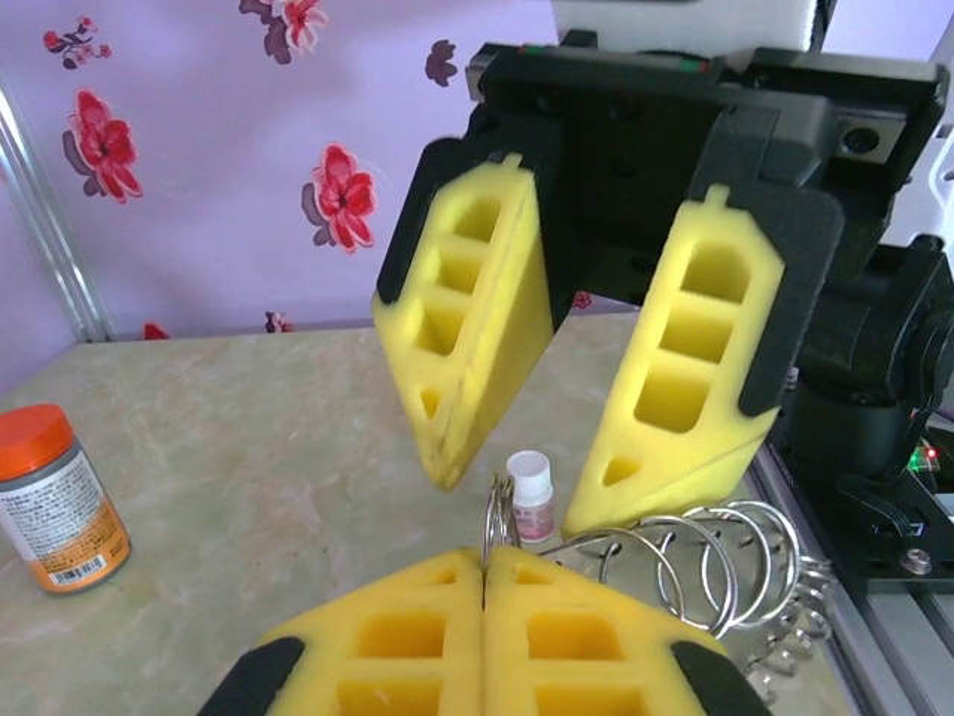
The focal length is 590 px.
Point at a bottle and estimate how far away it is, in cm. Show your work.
Location: (528, 466)
Opposite edges: (526, 450), (539, 542)
Apparent size = √((539 - 526)² + (542 - 450)²) = 93 px
True size ≈ 5.7 cm
Distance = focal length × true size / apparent size = 590 × 5.7 / 93 = 36.2 cm
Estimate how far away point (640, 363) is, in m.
0.100
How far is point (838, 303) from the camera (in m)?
0.304
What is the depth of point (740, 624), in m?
0.284
